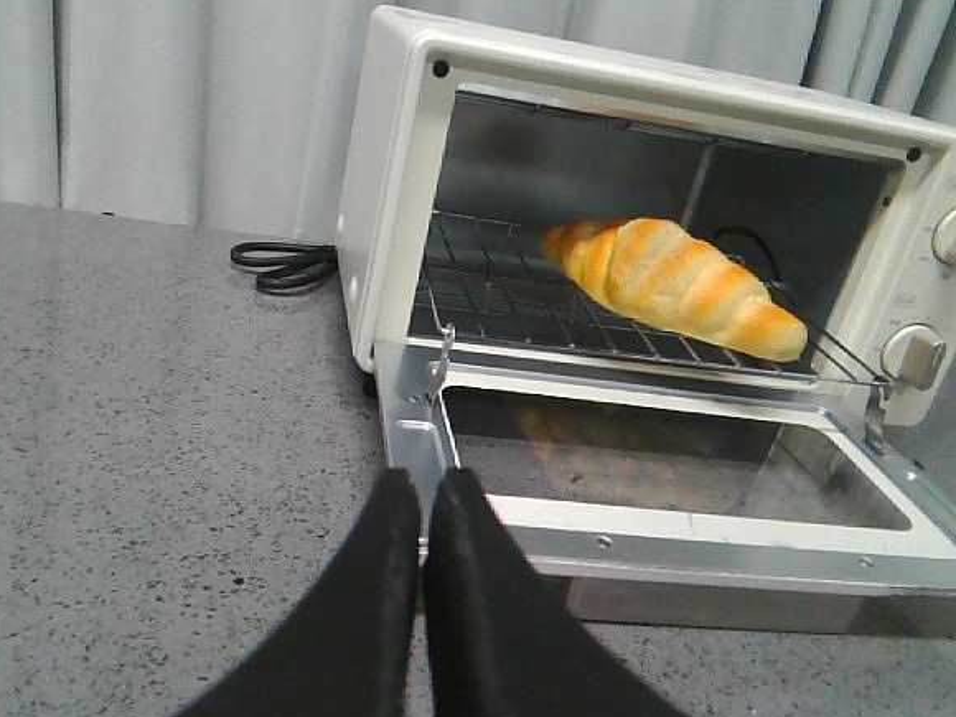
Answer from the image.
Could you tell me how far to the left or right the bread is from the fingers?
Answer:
11.9 centimeters to the right
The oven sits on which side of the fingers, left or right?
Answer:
Right
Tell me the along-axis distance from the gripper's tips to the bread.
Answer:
31.3 centimeters
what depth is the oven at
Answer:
44.3 centimeters
